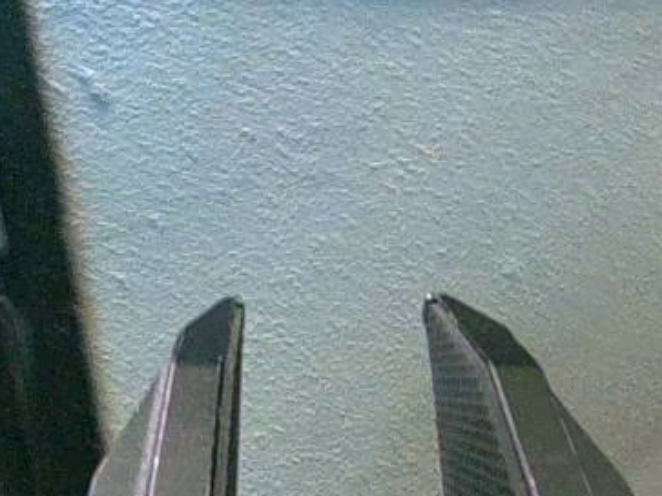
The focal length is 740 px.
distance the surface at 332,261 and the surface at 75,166 About 128 mm.
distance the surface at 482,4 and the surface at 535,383 About 266 mm.
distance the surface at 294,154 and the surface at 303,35 About 47 mm.
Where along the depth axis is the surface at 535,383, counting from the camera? About 88 mm.
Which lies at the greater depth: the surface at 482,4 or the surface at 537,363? The surface at 482,4.
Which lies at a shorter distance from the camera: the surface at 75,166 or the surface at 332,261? The surface at 75,166.
